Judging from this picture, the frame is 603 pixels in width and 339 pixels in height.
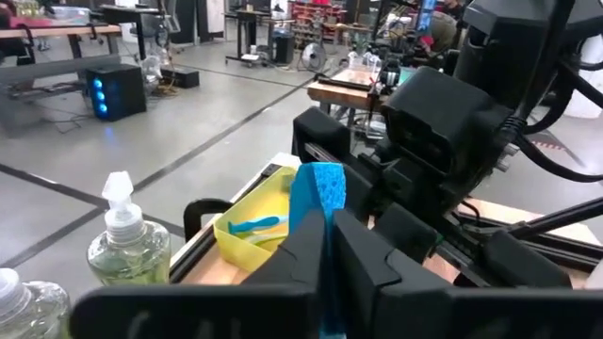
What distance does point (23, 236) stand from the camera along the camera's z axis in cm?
161.5

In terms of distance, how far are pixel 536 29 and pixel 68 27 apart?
11.710ft

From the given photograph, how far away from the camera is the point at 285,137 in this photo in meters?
3.07

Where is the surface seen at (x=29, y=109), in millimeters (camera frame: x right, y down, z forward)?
(-2745, -629, 3030)

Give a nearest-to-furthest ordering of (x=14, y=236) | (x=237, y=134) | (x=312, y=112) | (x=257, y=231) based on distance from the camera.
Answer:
1. (x=312, y=112)
2. (x=257, y=231)
3. (x=14, y=236)
4. (x=237, y=134)

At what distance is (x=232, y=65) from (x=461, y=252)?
219.85 inches

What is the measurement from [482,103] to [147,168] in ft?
8.28

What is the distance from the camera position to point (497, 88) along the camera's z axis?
0.18 meters

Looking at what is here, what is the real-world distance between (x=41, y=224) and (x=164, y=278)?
6.495ft

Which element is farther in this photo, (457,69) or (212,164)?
(212,164)

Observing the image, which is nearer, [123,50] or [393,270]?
[393,270]

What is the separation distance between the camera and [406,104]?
159mm

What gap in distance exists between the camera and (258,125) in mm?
3253

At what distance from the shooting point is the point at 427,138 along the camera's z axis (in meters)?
0.16

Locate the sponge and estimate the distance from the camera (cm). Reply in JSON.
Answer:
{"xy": [317, 200], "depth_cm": 11.1}

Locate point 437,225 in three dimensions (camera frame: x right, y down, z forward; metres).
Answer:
(0.081, 0.032, 0.183)

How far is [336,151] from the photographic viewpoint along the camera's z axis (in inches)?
8.82

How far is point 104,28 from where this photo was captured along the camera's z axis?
9.675 feet
